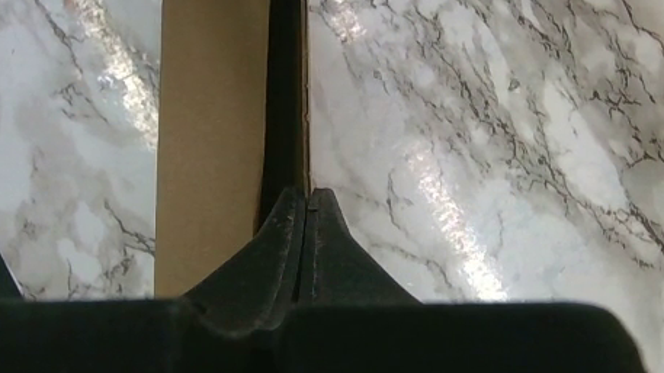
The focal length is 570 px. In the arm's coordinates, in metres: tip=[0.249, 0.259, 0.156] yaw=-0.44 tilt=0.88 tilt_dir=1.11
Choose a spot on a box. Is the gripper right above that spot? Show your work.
Box: pixel (234, 118)
Where the gripper would land: (314, 166)
Gap right in the image: about -0.020 m
Gap up in the image: about 0.022 m
Image right, in the arm's axes = (cos(yaw), sin(yaw)) = (cos(-0.44), sin(-0.44)) = (0.905, -0.426)
Image up, in the arm's axes = (-sin(yaw), cos(yaw)) = (0.426, 0.905)
Move = gap right * image right + gap up * image up = -0.020 * (0.905, -0.426) + 0.022 * (0.426, 0.905) = (-0.009, 0.028) m
Target = tip + move = (0.249, 0.259) + (-0.009, 0.028) = (0.240, 0.287) m
Length of the move = sqrt((-0.009)^2 + 0.028^2) = 0.029 m
Lined up (within 0.02 m)? 0.029 >= 0.02, so no
